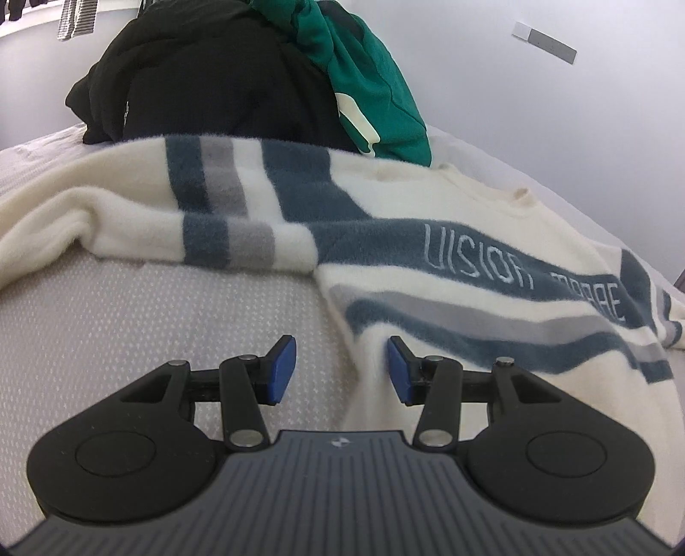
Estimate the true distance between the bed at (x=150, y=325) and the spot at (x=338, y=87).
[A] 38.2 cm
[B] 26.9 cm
[A]
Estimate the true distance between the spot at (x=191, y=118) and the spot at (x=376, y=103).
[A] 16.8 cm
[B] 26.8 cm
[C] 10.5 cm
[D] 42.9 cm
[B]
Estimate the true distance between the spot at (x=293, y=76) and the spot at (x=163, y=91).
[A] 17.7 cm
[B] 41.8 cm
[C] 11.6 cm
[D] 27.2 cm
[A]
